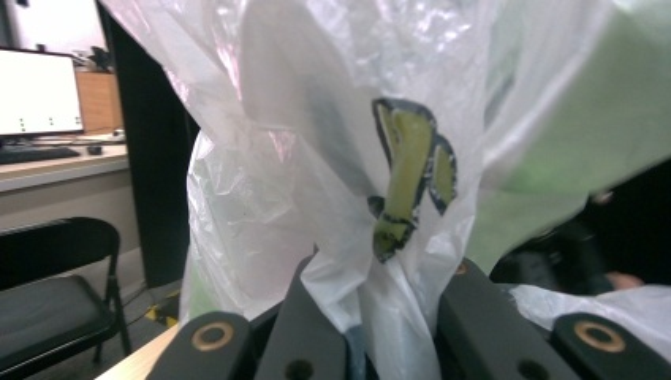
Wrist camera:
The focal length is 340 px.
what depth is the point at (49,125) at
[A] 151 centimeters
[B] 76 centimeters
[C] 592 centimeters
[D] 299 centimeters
[A]
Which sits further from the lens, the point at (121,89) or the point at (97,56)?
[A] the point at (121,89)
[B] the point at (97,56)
[B]
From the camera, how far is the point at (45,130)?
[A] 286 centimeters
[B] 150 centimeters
[B]
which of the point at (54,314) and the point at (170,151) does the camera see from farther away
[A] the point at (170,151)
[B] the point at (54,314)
[A]
